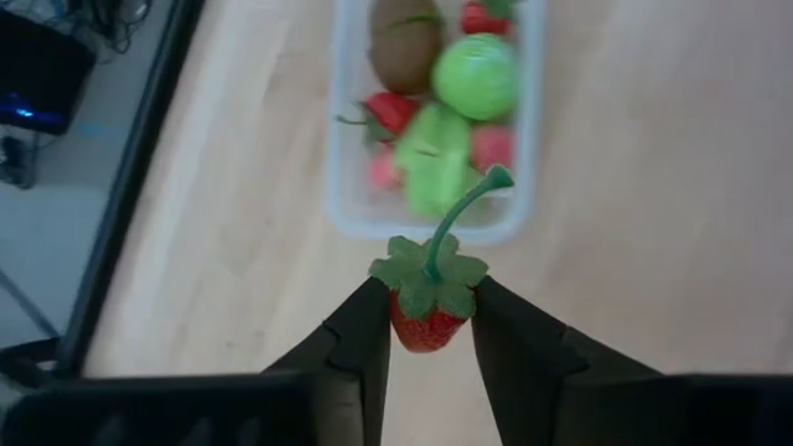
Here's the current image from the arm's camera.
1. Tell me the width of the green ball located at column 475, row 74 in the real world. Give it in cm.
My estimate is 4.7 centimetres.
